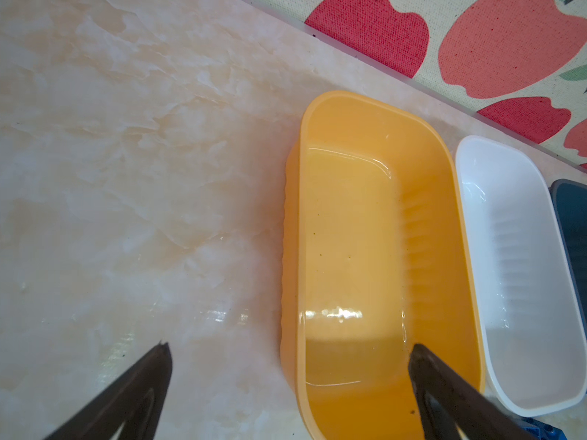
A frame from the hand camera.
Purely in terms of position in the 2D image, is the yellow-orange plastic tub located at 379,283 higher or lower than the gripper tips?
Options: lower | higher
higher
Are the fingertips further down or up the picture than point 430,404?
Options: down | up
up
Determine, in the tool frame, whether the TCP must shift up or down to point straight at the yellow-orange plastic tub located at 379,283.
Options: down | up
down
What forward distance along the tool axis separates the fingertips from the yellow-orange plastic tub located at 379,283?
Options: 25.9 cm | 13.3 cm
13.3 cm
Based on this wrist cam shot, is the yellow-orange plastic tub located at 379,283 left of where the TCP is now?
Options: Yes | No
No
